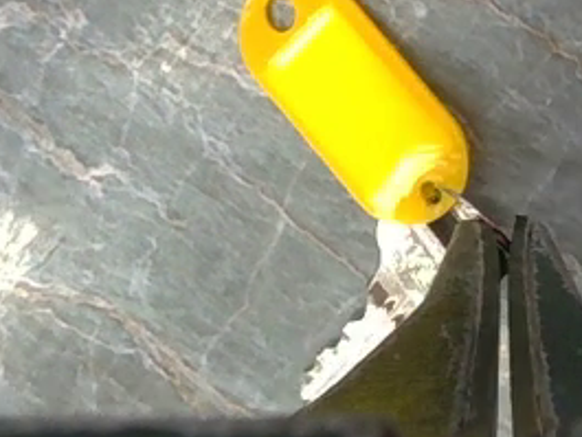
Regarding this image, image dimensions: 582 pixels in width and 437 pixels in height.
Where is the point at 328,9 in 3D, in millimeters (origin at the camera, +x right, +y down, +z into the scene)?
(6, -34, 154)

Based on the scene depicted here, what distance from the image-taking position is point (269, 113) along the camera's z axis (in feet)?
0.553

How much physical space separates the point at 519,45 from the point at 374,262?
0.153 feet

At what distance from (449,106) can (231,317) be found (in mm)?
58

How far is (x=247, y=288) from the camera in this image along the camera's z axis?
181 millimetres

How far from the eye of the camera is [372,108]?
15.3cm

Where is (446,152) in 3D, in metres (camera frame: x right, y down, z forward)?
(0.025, -0.011, 0.152)

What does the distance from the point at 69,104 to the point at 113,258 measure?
0.096 feet

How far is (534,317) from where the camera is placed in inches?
4.03

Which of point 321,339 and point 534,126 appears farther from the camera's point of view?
point 321,339

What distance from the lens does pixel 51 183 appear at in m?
0.188

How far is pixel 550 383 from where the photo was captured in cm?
8.4

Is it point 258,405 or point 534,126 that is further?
point 258,405

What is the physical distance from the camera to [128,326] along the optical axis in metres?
0.192

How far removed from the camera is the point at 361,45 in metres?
0.154

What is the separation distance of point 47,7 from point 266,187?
0.163ft

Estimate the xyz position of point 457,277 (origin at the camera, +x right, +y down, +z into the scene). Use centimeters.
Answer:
(2.1, 0.8, 11.9)

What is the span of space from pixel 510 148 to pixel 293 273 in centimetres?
4.6

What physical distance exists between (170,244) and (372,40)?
5.6cm

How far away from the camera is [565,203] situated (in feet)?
0.507
